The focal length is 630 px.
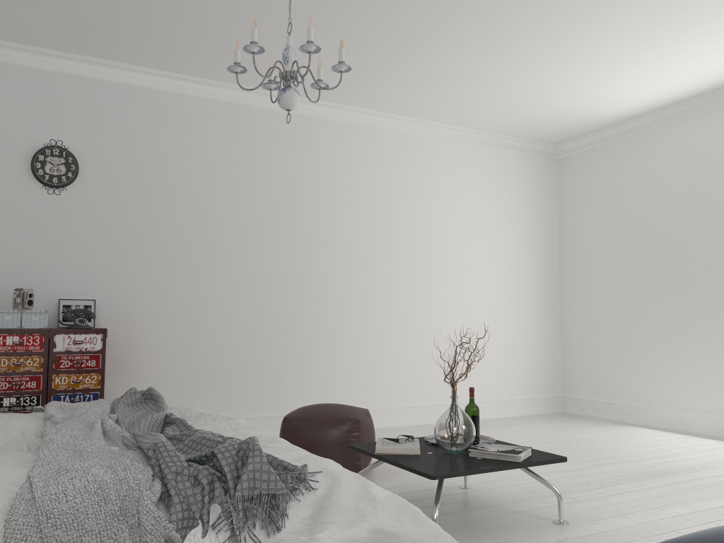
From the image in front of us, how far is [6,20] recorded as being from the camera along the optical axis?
4.28 metres

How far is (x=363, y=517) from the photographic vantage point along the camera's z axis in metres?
1.78

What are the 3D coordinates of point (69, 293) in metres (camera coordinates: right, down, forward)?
(-2.21, 0.17, 4.74)

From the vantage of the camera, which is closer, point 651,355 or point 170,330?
point 170,330

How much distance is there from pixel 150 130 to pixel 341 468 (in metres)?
3.93

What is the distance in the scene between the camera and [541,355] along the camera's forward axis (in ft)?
22.8

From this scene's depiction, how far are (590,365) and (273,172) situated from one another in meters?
3.90

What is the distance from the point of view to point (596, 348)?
6.64 m

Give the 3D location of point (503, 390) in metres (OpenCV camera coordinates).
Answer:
(1.50, 1.26, 6.65)

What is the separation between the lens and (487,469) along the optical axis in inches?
112

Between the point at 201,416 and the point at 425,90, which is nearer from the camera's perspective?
the point at 201,416

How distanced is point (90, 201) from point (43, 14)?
135cm

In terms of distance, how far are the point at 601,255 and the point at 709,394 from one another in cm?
176

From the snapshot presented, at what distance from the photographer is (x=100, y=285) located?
4.85 meters

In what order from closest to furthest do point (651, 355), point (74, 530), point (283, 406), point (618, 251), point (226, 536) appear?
1. point (74, 530)
2. point (226, 536)
3. point (283, 406)
4. point (651, 355)
5. point (618, 251)

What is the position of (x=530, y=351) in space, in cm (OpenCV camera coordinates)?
(185, 88, 686)

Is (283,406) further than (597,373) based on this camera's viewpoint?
No

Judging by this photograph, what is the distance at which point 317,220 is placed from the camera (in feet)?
18.9

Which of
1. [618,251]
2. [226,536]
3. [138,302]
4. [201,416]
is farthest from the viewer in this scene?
[618,251]

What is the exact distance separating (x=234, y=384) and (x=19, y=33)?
3087mm

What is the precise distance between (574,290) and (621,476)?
3.21m

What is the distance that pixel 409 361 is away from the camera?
20.1ft

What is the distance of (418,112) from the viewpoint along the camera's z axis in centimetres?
609
